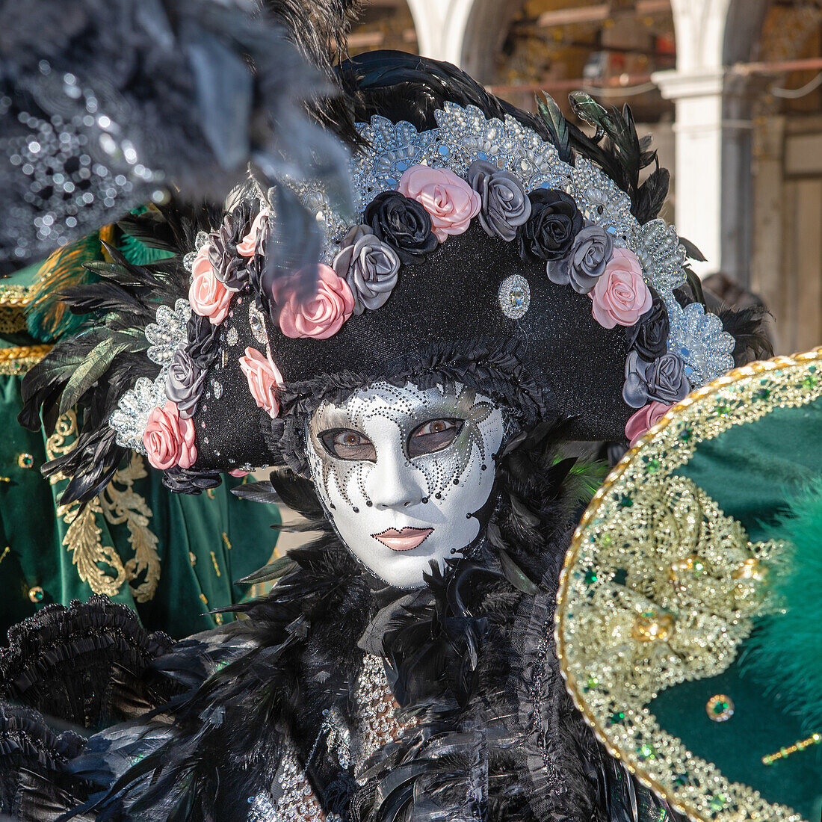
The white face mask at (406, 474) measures 15.4 cm across.
